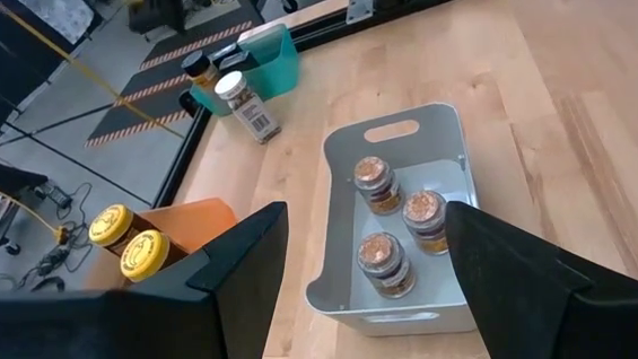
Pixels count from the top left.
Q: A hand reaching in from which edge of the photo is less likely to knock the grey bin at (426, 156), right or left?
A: left
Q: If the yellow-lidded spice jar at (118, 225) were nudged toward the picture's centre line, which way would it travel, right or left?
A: right
